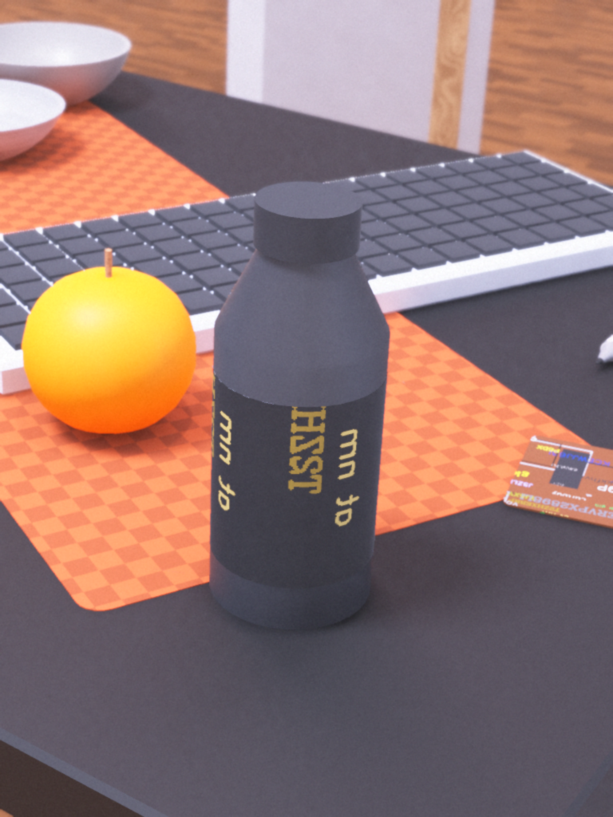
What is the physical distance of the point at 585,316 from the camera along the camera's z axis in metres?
0.668

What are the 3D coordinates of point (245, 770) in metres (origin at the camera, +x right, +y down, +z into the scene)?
(-0.016, 0.095, 0.394)

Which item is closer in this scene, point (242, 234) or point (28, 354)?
point (28, 354)

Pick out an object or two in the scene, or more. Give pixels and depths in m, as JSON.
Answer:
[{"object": "bottle", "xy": [298, 416], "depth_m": 0.416}]

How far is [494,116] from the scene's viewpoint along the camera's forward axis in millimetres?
3454

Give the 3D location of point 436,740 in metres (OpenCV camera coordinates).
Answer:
(0.035, 0.090, 0.408)

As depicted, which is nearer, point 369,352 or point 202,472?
point 369,352

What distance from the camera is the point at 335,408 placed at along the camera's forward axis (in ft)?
1.367

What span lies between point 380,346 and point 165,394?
13.2 cm

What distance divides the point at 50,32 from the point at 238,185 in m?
0.235

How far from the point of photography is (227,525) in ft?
1.453

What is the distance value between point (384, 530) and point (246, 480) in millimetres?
86

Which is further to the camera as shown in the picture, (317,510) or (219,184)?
(219,184)

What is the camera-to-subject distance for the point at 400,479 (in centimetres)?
53.2

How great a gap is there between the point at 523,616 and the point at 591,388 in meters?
0.167

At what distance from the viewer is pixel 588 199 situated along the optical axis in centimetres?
76.0

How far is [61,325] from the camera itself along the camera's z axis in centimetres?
52.0

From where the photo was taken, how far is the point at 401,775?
39.5cm
